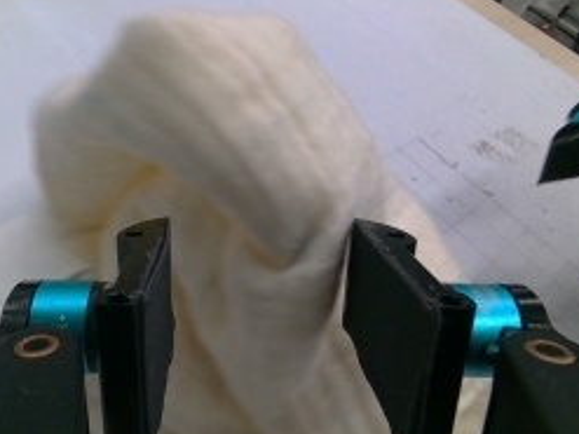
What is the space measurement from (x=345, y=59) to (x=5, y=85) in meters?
0.200

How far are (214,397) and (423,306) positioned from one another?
0.066 metres

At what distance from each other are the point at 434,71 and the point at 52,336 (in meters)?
0.335

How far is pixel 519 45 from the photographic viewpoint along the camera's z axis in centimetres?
42.8

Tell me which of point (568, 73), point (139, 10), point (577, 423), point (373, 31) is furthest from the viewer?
point (568, 73)

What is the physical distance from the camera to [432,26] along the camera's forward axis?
1.313 feet

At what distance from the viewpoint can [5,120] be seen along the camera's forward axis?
0.201 m

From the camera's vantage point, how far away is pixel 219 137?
3.80 inches

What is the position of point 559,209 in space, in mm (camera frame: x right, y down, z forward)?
(143, -3, 298)

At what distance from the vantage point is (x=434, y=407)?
0.074 meters

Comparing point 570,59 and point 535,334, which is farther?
point 570,59

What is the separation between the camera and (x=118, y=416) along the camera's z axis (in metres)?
0.070

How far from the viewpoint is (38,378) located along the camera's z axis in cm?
5.7

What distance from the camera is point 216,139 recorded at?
3.80 inches

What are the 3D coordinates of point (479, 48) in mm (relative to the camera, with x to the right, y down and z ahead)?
(136, -123, 402)

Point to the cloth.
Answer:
[230,132]

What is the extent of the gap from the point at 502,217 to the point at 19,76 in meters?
0.246

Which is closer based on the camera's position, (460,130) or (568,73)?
(460,130)
